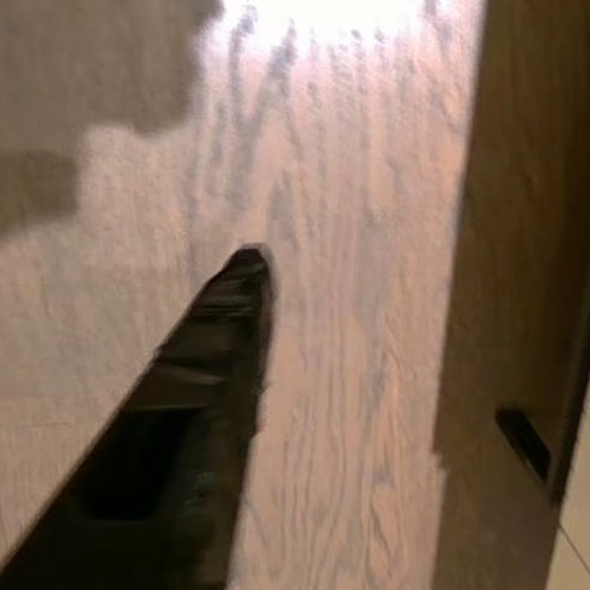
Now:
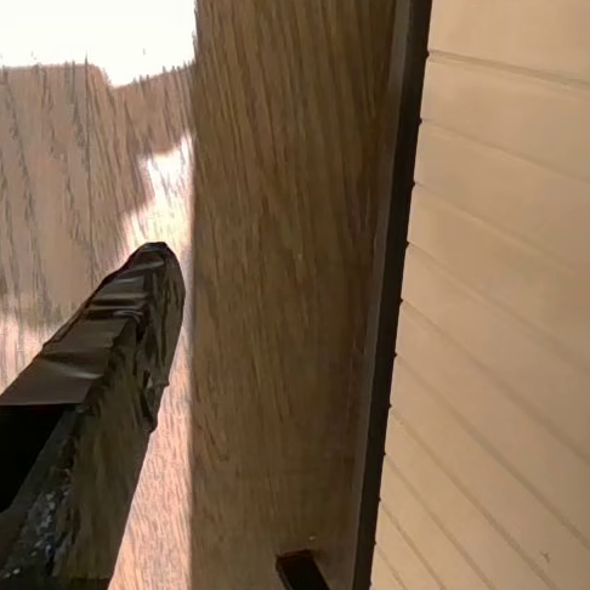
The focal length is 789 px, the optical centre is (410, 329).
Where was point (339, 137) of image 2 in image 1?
[573, 94]
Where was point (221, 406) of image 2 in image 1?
[470, 291]
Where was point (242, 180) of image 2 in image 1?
[502, 125]
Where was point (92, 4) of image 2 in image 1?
[418, 2]
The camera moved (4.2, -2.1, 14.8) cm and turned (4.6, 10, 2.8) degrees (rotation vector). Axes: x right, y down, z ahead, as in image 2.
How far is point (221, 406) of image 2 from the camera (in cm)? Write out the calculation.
Match in image 1: (470, 291)
Lens distortion: small
With the camera's turn undone = (470, 291) rotated by (-4.6, -10, -2.8) degrees = (332, 355)
Disparity in x = 332 - 221 = 111 px
Pixels from centre = 332 - 410 = -78 px
Depth = (focal length * move right - pixels from centre * move ahead) / disparity = (789 * 4.2 - (-78) * 14.8) / 111 = (3313.8 - (-1154.4)) / 111 = 4468.2 / 111 = 40.3 cm
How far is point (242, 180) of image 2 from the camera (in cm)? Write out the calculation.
Match in image 1: (502, 125)
Lens distortion: small
With the camera's turn undone = (502, 125) rotated by (-4.6, -10, -2.8) degrees = (355, 191)
Disparity in x = 355 - 242 = 113 px
Pixels from centre = 355 - 410 = -55 px
Depth = (focal length * move right - pixels from centre * move ahead) / disparity = (789 * 4.2 - (-55) * 14.8) / 113 = (3313.8 - (-814)) / 113 = 4127.8 / 113 = 36.5 cm
